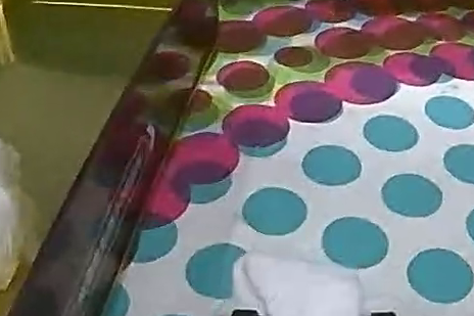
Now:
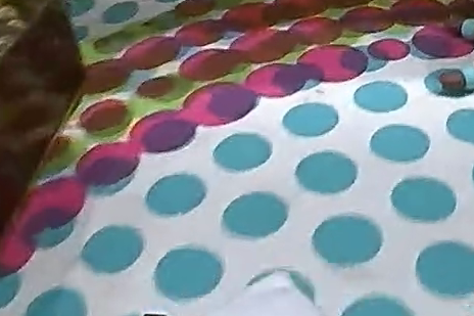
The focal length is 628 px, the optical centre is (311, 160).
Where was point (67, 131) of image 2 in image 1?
[207, 87]
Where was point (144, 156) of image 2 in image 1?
[293, 124]
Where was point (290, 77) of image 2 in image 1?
[425, 67]
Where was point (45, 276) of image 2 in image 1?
[205, 230]
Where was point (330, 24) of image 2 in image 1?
[454, 22]
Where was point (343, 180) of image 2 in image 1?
out of view
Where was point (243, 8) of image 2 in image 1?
out of view
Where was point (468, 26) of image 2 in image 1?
out of view
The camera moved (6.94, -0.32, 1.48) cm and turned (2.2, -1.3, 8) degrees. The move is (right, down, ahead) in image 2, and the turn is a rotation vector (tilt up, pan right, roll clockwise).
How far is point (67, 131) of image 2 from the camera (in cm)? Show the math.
In image 1: (207, 87)
Lens distortion: too large to triangulate
Depth by eye ≈ 28.4 cm
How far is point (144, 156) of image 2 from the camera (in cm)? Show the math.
In image 1: (293, 124)
Lens distortion: small
Without the rotation = (293, 124) rotated by (-2.2, 1.3, -8) degrees = (304, 150)
Parallax in x = 304 - 144 = 160 px
Pixels from centre = 304 - 311 = -7 px
Depth = (focal length × move right - pixels from centre × move ahead) / parallax = (628 × 6.94 - (-7) × 1.48) / 160 = (4358.32 - (-10.36)) / 160 = 4368.68 / 160 = 27.3 cm
